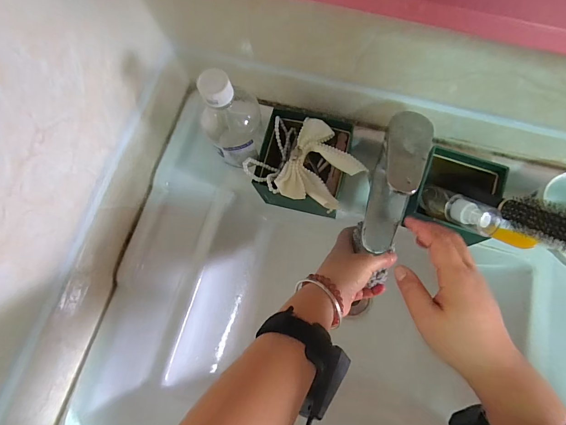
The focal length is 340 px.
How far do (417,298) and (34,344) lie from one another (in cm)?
36.1

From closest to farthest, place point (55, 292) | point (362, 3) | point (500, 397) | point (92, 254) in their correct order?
point (362, 3) < point (500, 397) < point (55, 292) < point (92, 254)

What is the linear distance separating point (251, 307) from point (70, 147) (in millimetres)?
310

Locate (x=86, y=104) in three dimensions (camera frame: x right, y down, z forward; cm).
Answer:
(-18.0, -10.0, 33.3)

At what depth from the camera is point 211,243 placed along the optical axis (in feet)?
1.550

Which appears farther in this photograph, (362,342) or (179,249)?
(362,342)

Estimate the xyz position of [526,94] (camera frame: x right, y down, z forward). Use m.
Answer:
(0.236, -0.114, 0.303)

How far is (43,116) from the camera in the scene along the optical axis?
0.972 ft

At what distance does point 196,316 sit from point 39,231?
0.688 feet

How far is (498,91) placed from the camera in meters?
0.310

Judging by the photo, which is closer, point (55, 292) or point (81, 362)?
point (55, 292)

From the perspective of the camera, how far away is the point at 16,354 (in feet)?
1.089

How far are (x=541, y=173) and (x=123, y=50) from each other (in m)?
0.501

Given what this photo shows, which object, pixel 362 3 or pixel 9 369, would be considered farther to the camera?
pixel 9 369

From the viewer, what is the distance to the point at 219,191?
48.2cm

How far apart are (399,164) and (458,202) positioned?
0.428ft

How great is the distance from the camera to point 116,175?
0.397 m

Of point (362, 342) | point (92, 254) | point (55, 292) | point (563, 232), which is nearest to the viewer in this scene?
point (563, 232)

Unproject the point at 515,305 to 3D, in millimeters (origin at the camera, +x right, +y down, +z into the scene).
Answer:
(301, 120, 405)

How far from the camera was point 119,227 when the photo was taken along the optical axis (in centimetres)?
42.7

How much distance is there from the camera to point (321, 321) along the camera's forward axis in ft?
1.092

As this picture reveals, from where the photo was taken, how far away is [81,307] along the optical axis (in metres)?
0.396

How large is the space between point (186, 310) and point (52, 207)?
200 millimetres
